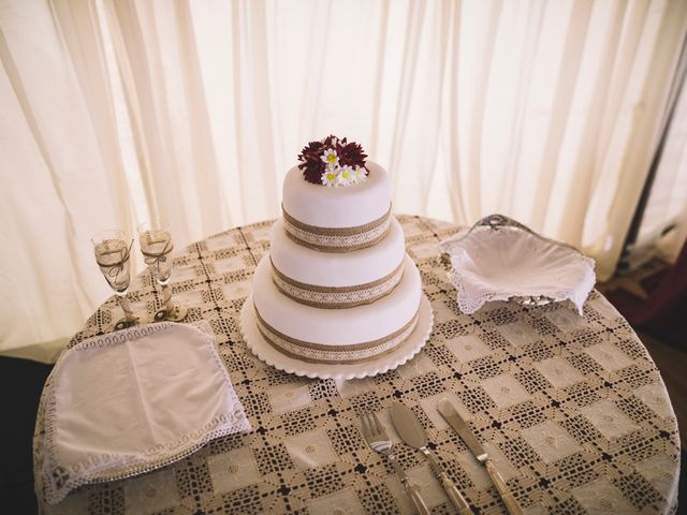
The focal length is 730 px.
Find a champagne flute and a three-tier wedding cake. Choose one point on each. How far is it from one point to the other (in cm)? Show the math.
Champagne flute: pixel (160, 265), depth ≈ 123.3 cm
Three-tier wedding cake: pixel (335, 263), depth ≈ 112.2 cm
Gap in the image plane ≈ 29.7 cm
Depth gap = 123.3 - 112.2 = 11.1 cm
Total distance = √(gap in the image plane² + depth gap²) = √(29.7² + 11.1²) = 31.7 cm
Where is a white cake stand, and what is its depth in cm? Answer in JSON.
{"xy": [336, 369], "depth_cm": 117.5}
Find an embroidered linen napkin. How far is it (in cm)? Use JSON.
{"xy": [135, 403], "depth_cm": 106.9}
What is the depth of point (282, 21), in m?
1.830
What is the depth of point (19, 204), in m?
1.764
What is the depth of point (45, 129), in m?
1.699
